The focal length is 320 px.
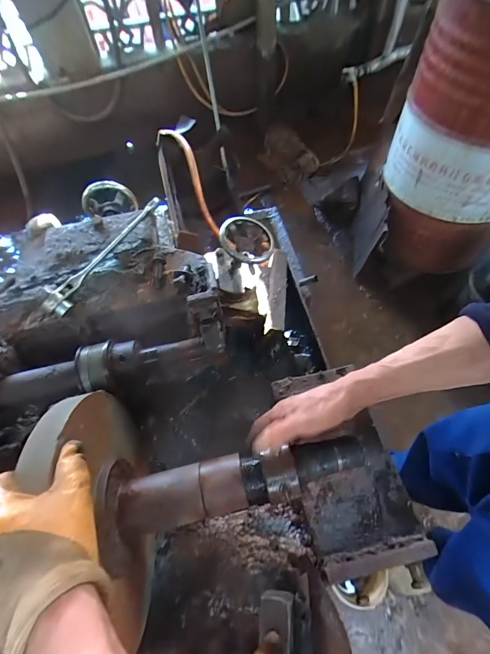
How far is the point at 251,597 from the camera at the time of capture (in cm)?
47.8

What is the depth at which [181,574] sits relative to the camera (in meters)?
0.495

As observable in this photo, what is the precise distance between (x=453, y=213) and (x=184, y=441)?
1.271 meters

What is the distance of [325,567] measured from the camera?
0.465 meters

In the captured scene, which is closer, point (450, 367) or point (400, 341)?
point (450, 367)

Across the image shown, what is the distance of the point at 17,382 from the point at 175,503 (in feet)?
0.952

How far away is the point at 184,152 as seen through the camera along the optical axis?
139.9cm

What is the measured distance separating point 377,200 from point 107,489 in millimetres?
1530

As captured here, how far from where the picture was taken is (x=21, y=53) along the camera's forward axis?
177.3cm

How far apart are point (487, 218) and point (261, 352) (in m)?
1.078

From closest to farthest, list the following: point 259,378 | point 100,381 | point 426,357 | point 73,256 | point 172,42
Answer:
point 426,357, point 100,381, point 73,256, point 259,378, point 172,42

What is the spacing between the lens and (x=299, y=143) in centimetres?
221.6

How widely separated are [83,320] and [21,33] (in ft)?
7.056

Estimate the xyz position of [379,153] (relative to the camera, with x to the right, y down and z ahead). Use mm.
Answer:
(661, -847, 1558)

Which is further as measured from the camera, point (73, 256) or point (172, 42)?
point (172, 42)

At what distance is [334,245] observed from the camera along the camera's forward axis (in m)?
1.678

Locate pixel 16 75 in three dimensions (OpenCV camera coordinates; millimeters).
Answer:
(-1309, -1439, 1832)

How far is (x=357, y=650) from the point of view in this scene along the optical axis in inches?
38.21

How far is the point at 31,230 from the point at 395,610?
1.725m

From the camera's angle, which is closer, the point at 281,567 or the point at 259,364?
the point at 281,567

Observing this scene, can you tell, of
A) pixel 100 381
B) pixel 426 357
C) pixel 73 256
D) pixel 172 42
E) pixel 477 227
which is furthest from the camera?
pixel 172 42

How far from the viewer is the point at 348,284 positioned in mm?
1584

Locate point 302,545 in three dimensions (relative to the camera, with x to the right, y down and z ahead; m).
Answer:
(0.089, 0.340, 0.504)
